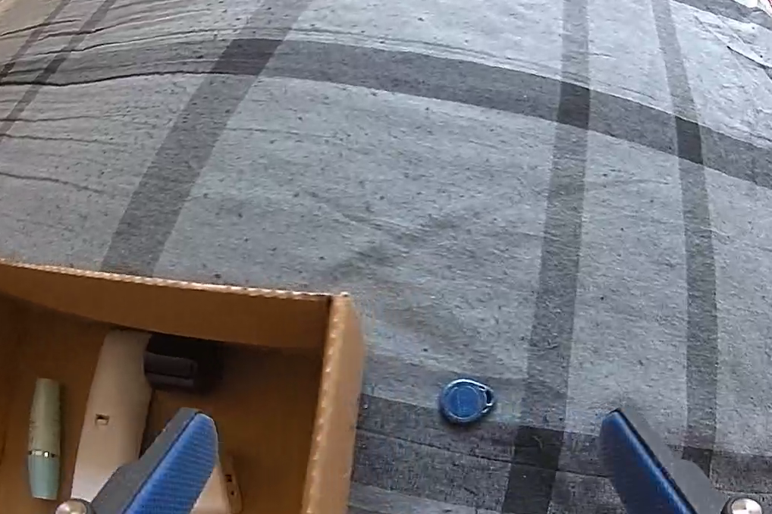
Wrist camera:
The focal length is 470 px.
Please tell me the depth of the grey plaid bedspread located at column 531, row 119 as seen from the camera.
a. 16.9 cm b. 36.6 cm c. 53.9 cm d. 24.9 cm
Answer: b
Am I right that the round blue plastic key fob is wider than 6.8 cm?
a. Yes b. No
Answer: b
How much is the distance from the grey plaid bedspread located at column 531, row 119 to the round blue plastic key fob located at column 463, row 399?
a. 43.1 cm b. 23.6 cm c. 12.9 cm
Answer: b
